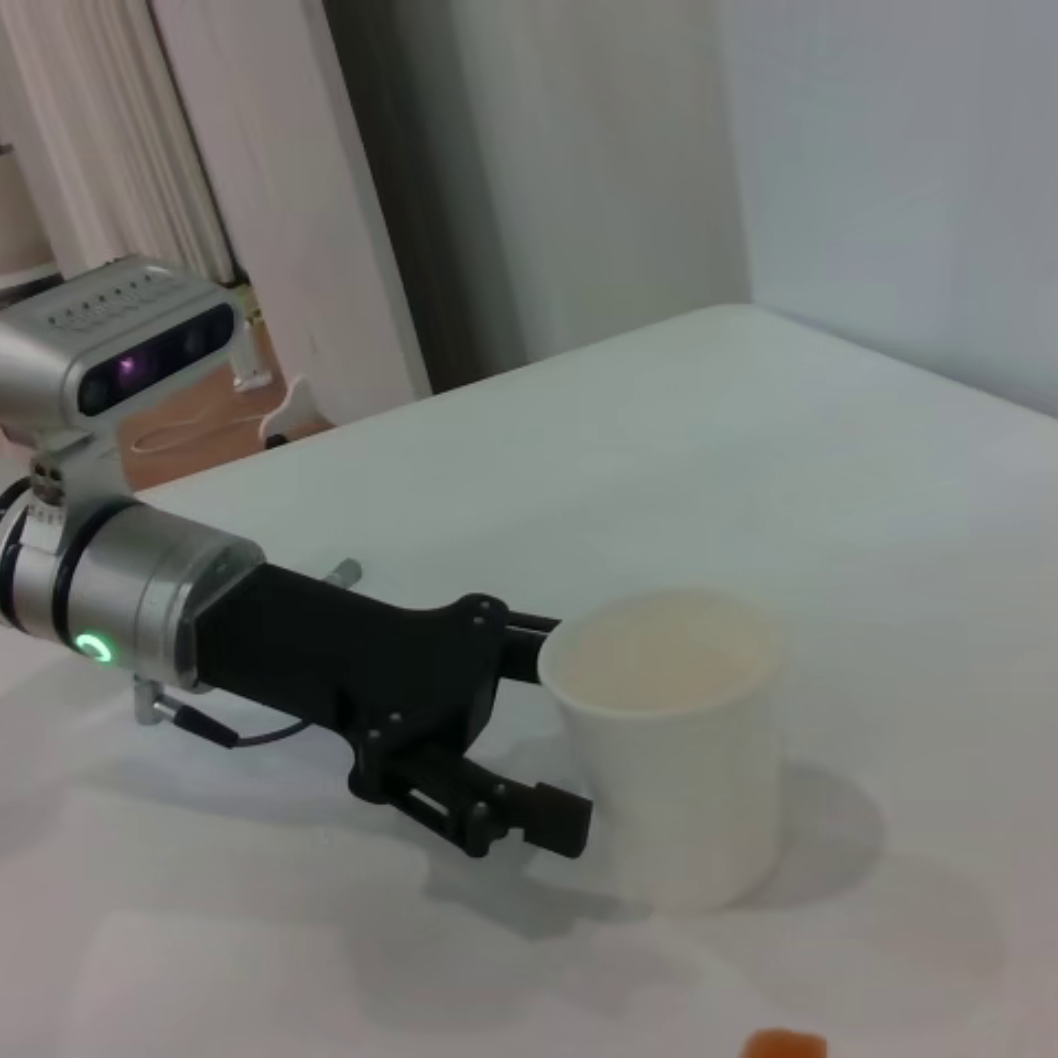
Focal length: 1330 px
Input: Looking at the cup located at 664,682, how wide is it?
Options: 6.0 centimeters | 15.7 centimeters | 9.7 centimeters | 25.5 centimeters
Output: 6.0 centimeters
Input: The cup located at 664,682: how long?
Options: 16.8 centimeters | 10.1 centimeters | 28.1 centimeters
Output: 10.1 centimeters
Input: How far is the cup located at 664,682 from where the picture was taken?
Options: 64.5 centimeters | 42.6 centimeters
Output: 42.6 centimeters
